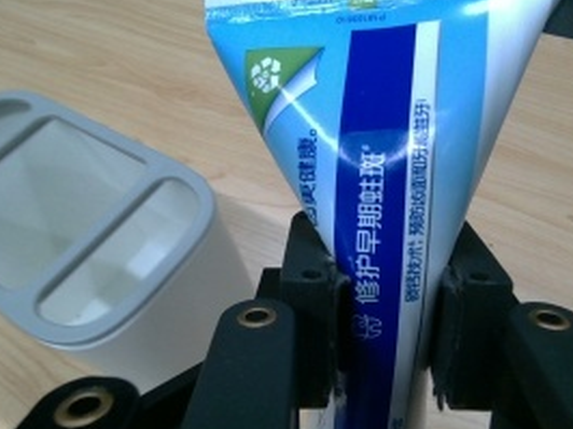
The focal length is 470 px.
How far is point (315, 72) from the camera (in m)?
0.077
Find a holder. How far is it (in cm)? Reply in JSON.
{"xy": [52, 229], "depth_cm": 20.6}
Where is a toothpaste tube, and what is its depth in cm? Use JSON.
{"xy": [388, 186], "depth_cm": 7.7}
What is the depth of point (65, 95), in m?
0.398
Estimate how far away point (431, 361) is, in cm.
8.9
